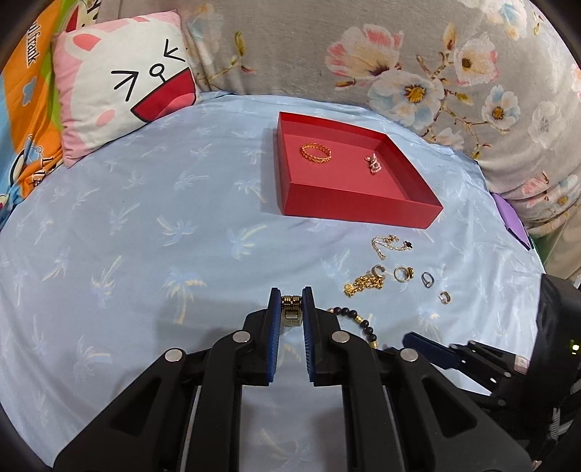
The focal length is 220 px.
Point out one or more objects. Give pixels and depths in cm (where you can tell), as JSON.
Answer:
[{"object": "red tray", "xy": [360, 212], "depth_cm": 27.7}, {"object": "pearl pendant", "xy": [374, 164], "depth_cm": 39.6}, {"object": "gold link bracelet", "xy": [291, 311]}, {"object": "floral cushion", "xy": [418, 61]}, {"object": "cat-face pillow", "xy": [124, 83]}, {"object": "gold ring", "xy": [315, 153]}]

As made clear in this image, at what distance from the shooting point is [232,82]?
493 mm

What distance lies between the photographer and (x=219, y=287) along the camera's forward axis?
194 millimetres

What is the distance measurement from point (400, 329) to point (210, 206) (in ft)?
0.84

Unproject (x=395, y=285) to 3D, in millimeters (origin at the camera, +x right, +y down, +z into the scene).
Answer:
(121, 58, 235)

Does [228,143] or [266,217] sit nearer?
[266,217]

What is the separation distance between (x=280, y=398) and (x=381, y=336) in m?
0.11

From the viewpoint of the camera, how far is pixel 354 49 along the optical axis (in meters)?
0.39

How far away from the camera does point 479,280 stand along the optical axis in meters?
0.27

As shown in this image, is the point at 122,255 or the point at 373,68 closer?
the point at 122,255

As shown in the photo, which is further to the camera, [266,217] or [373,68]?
[373,68]

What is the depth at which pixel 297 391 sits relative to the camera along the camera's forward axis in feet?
0.48

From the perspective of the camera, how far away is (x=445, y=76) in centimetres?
37.4

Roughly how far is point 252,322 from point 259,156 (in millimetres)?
317

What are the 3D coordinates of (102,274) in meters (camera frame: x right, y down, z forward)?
(-0.192, 0.040, 0.166)

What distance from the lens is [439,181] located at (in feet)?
1.42

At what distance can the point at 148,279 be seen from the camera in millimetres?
180

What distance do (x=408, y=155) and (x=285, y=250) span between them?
432 millimetres
